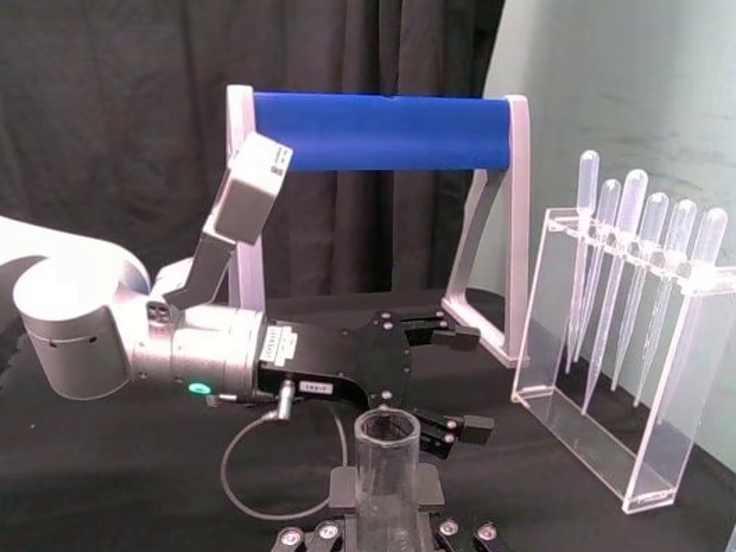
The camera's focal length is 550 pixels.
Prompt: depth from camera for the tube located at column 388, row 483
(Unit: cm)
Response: I'd estimate 14.4 centimeters.

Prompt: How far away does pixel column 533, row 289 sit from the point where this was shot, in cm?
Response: Roughly 50.5 centimeters from the viewpoint.

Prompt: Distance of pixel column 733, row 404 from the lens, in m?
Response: Estimated at 0.748 meters.

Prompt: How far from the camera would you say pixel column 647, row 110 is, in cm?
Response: 88.0 centimeters from the camera.

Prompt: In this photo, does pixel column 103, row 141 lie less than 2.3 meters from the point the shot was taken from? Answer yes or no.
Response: Yes.

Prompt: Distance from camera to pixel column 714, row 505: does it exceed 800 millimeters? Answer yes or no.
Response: No.

